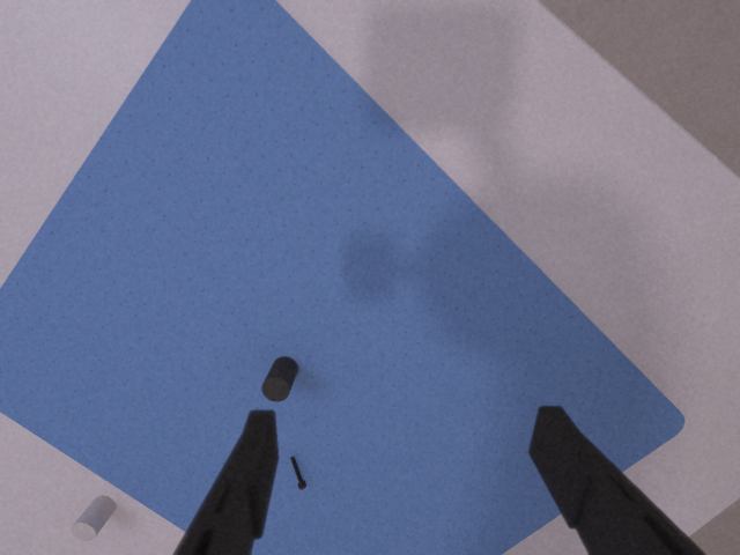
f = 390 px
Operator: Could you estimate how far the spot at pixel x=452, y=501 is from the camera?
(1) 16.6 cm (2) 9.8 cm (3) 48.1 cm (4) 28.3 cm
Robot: 4
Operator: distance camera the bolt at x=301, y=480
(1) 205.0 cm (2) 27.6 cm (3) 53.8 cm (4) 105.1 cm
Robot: 2
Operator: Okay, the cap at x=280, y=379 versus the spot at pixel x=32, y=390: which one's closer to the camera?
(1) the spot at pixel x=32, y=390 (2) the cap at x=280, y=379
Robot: 2
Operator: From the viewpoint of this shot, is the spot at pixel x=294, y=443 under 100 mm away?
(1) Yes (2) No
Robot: 2
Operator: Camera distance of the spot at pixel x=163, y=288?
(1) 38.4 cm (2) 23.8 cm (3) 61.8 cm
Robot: 2
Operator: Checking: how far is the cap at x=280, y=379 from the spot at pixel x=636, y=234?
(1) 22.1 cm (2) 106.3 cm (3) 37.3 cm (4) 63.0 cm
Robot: 1
